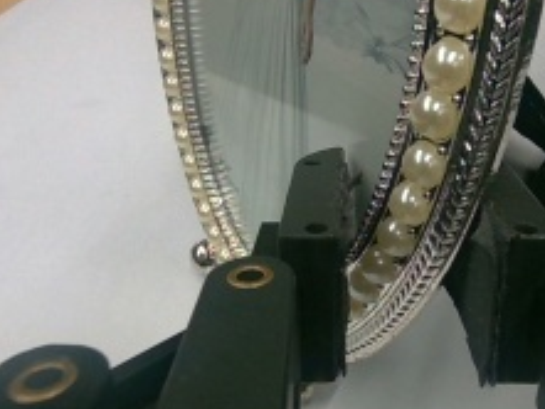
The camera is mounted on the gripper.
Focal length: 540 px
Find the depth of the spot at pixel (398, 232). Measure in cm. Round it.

9 cm.

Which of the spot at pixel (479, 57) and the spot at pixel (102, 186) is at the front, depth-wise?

The spot at pixel (479, 57).

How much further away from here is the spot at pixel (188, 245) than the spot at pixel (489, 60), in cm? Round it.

13 cm.

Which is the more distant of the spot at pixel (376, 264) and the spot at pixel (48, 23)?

The spot at pixel (48, 23).

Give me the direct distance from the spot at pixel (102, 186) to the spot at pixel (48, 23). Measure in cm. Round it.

17 cm.

